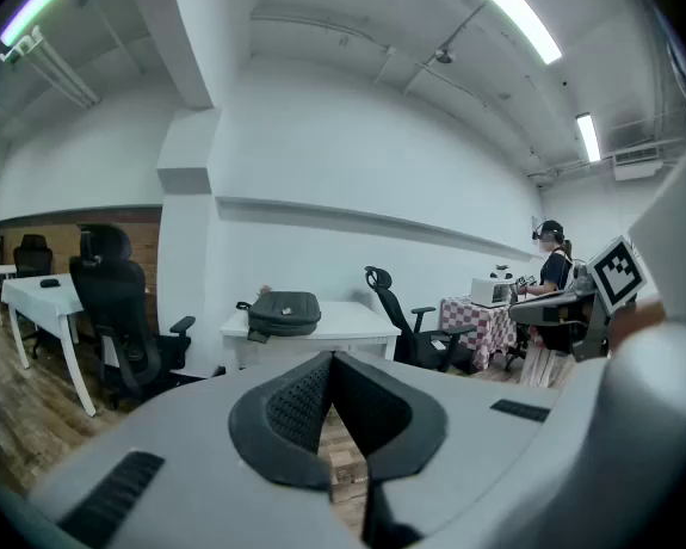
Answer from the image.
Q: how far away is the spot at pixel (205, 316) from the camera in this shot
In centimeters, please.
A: About 107.6 cm.
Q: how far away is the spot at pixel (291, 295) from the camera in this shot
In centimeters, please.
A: About 100.9 cm.
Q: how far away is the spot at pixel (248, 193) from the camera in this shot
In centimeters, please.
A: About 112.0 cm.
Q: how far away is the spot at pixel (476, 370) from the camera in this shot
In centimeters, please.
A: About 148.5 cm.
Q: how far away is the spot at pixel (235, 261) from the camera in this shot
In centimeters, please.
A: About 127.6 cm.
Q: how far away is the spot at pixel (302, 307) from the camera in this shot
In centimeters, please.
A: About 89.2 cm.
